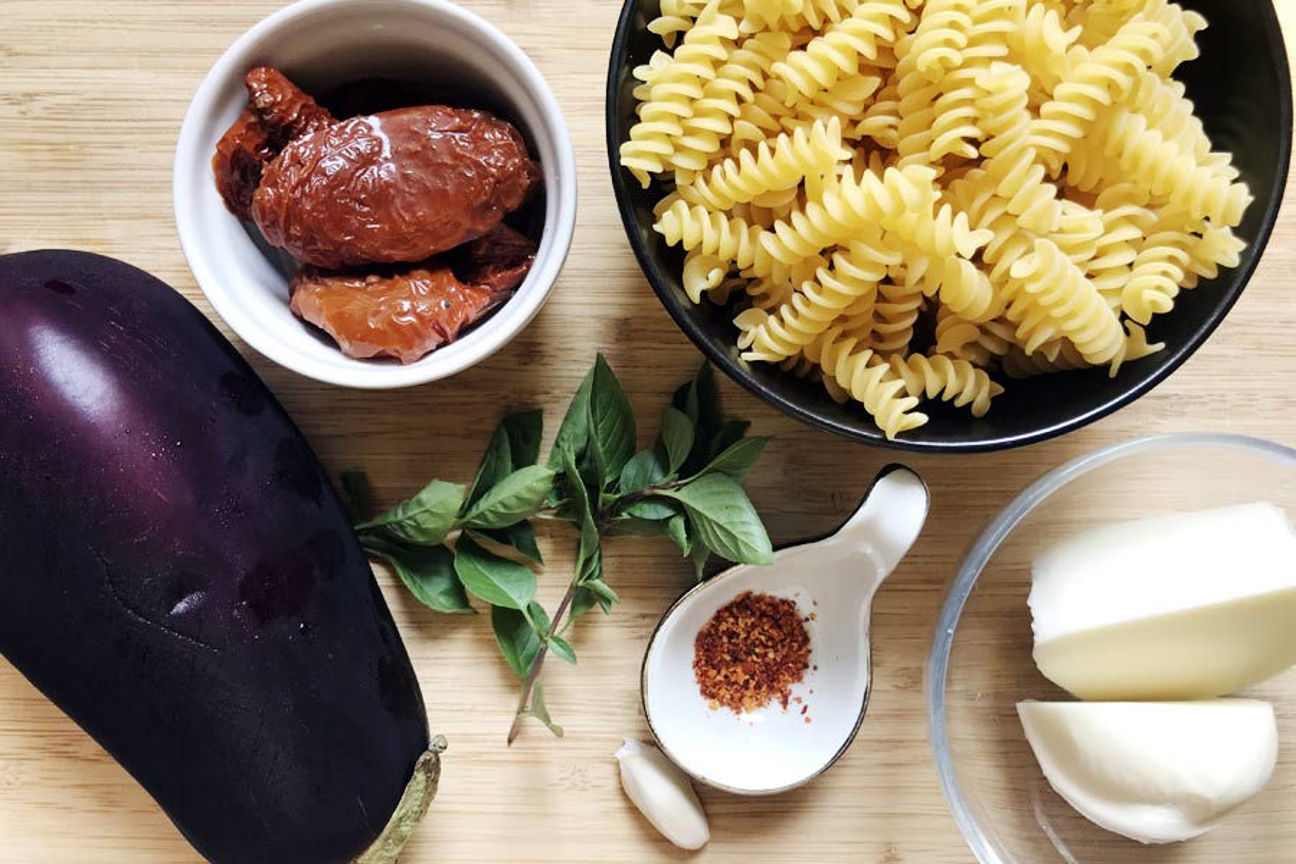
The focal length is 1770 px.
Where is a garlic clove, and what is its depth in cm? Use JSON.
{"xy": [663, 795], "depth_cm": 40.6}
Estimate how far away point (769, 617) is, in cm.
41.7
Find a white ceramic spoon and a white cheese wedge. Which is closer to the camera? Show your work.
White ceramic spoon: at (834, 650), depth ≈ 41.6 cm
White cheese wedge: at (1155, 762), depth ≈ 37.7 cm
Depths: 37.7 < 41.6
Closer: white cheese wedge
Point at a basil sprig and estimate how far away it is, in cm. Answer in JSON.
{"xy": [576, 496], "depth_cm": 40.2}
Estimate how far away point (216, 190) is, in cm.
37.1
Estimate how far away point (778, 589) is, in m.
0.42
